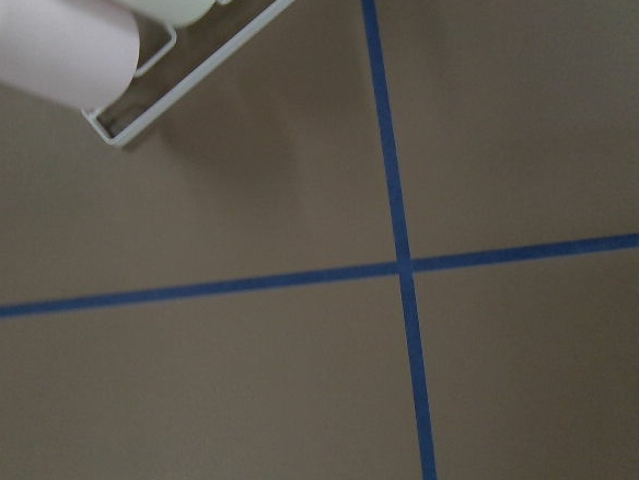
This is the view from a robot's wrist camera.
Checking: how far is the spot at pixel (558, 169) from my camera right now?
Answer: 35.4 cm
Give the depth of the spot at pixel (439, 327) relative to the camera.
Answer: 36.3 cm
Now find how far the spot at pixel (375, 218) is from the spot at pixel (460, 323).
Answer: 9.6 cm
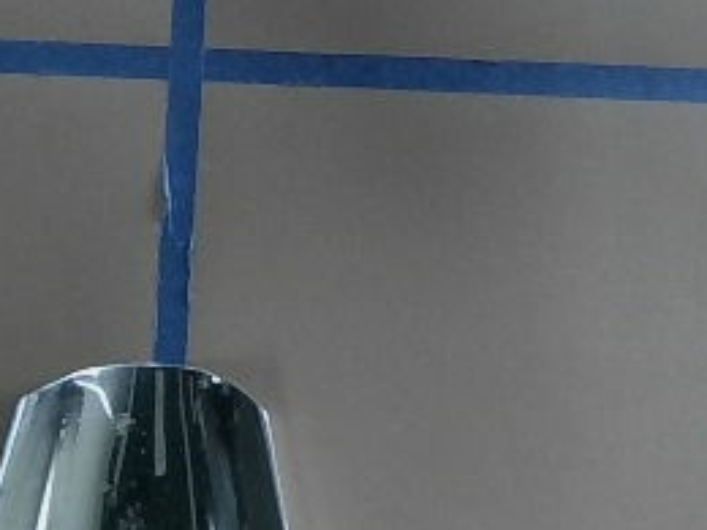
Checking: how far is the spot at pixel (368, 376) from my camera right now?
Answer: 37.3 cm
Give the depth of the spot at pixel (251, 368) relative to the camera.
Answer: 37.3 cm
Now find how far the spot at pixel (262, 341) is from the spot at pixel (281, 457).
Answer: 3.5 cm
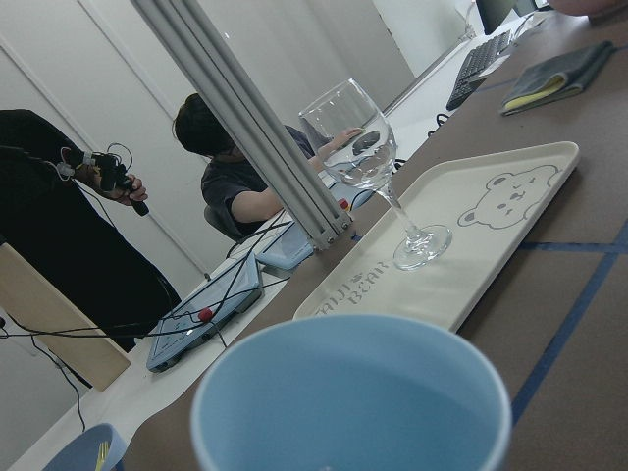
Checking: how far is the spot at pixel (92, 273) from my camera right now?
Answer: 121.8 cm
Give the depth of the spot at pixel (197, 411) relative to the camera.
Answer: 15.0 cm
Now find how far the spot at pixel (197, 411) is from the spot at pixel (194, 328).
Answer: 81.0 cm
